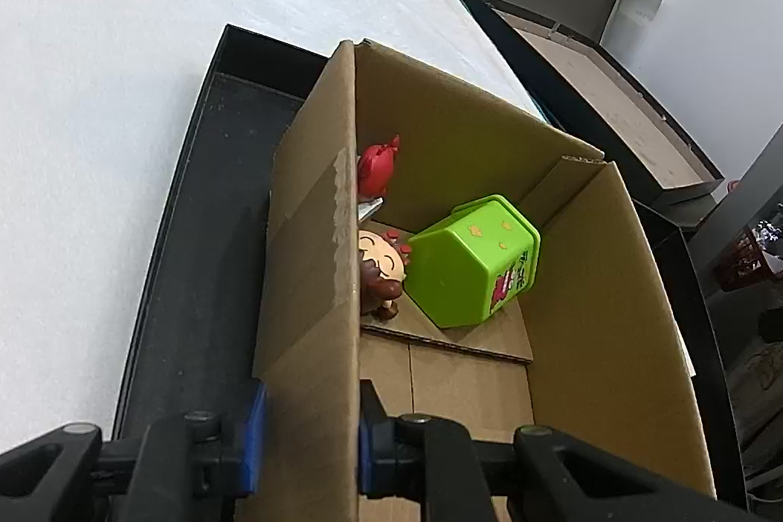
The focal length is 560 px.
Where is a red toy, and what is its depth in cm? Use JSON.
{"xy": [375, 166], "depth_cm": 24.1}
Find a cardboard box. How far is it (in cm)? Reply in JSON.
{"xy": [607, 377], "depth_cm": 22.7}
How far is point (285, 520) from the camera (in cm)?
12.8
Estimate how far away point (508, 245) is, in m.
0.25
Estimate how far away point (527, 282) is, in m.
0.27
